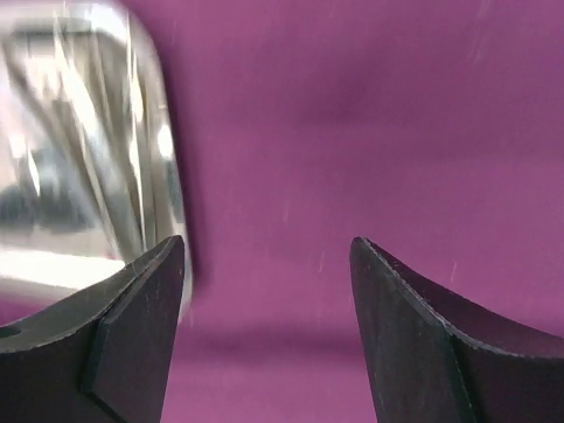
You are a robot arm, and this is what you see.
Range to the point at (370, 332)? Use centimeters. 12 centimeters.
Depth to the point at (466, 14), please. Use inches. 6 inches.
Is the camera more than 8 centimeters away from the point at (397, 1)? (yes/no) Yes.
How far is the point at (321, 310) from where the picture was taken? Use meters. 0.23 meters.
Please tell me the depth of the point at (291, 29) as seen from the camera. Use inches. 6 inches.
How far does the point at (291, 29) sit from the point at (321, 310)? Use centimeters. 13 centimeters.
